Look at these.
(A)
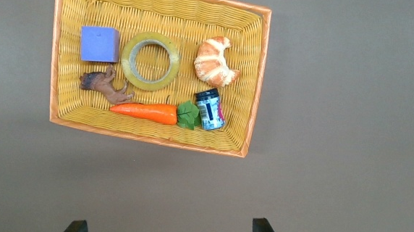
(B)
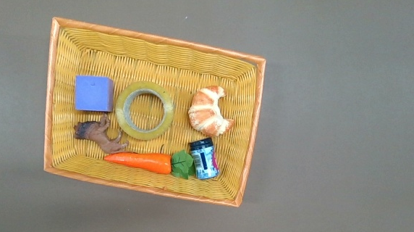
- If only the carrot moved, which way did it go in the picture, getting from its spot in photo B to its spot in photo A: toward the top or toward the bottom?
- toward the top
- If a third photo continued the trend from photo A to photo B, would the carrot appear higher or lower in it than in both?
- lower
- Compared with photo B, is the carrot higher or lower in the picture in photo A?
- higher
